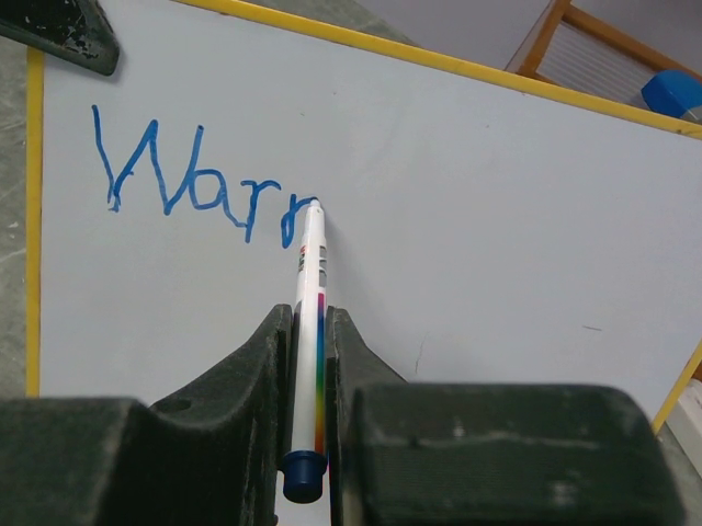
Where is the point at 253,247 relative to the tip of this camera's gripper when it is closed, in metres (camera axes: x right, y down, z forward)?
(-0.033, -0.025, 0.068)

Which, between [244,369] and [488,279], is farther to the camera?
[488,279]

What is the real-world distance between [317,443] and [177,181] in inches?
5.54

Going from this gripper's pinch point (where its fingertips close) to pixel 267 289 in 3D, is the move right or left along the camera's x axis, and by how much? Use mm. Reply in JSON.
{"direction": "left", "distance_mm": 28}

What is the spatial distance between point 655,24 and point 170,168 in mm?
472

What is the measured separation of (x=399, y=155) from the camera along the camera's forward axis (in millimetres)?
208

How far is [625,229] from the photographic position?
0.760ft

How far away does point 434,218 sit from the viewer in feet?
0.725

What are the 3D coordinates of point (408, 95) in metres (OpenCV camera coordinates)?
(0.024, -0.070, 0.199)

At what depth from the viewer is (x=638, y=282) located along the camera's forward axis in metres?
0.243

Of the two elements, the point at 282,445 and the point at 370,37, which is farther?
the point at 370,37

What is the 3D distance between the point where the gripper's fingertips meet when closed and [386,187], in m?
0.087

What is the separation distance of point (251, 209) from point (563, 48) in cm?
33.4

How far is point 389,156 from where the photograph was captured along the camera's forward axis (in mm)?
208

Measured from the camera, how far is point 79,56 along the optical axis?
0.174 m

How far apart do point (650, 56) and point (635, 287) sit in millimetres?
285

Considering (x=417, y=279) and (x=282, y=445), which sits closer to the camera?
(x=282, y=445)

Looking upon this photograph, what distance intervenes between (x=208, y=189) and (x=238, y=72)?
0.050 meters

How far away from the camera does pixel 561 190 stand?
0.221 m

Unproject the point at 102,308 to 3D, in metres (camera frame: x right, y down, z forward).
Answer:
(-0.118, 0.022, 0.219)

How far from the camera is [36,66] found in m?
0.178

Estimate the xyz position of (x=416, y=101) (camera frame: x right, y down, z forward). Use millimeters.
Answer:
(27, -68, 200)

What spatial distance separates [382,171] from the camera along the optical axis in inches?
8.27

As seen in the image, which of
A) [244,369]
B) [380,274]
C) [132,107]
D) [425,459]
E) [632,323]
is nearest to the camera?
[425,459]

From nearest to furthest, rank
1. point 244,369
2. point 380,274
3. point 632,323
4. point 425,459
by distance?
point 425,459 → point 244,369 → point 380,274 → point 632,323

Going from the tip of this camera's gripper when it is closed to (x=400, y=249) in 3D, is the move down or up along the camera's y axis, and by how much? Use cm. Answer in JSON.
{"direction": "up", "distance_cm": 2.5}

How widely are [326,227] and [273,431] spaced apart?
12.9 cm
